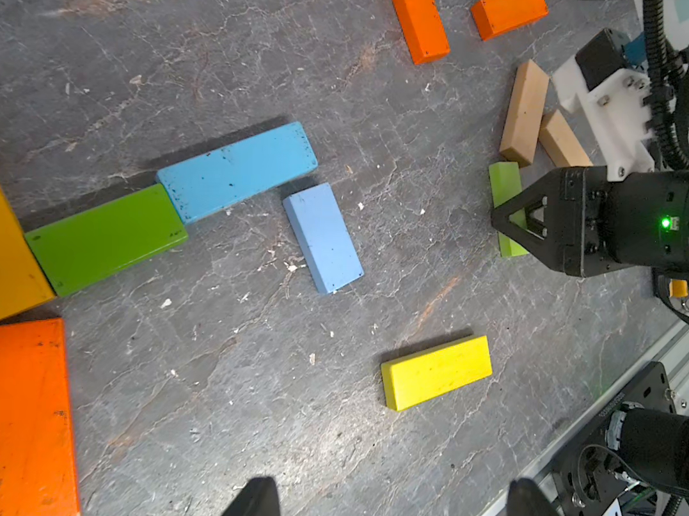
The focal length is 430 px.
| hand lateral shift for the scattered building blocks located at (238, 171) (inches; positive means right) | -3.3 |
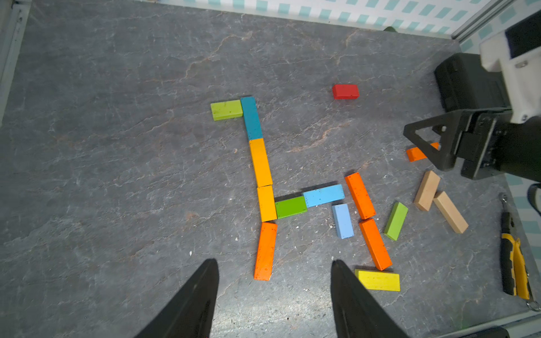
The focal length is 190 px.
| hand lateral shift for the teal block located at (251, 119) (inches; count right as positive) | -1.7 |
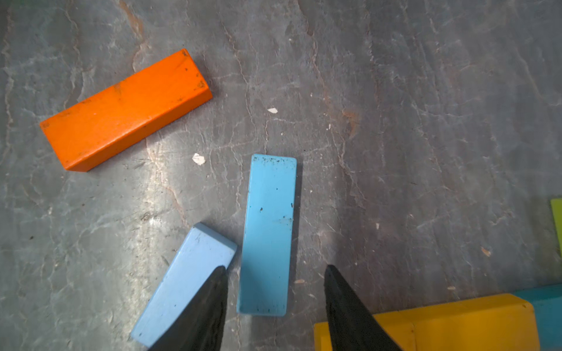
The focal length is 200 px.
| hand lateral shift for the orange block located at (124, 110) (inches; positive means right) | -3.5 |
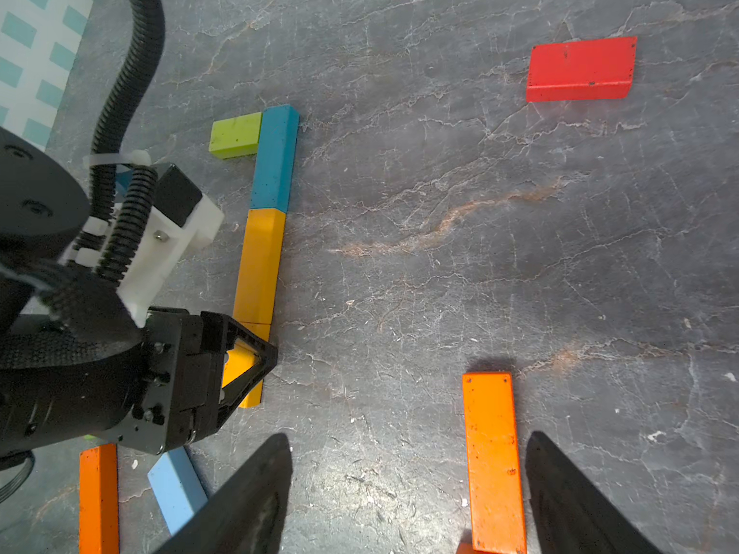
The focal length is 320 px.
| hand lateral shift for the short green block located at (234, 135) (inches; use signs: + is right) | -6.5 |
